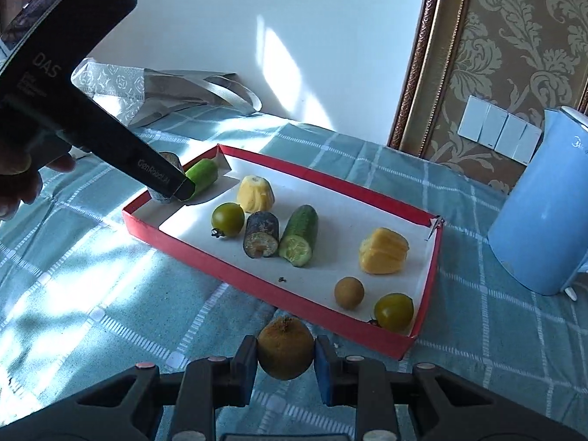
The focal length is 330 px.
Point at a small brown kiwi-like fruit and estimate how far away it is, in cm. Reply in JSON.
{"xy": [285, 348], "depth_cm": 13.0}
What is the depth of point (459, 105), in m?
0.512
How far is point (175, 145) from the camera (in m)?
0.481
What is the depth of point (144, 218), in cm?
34.4
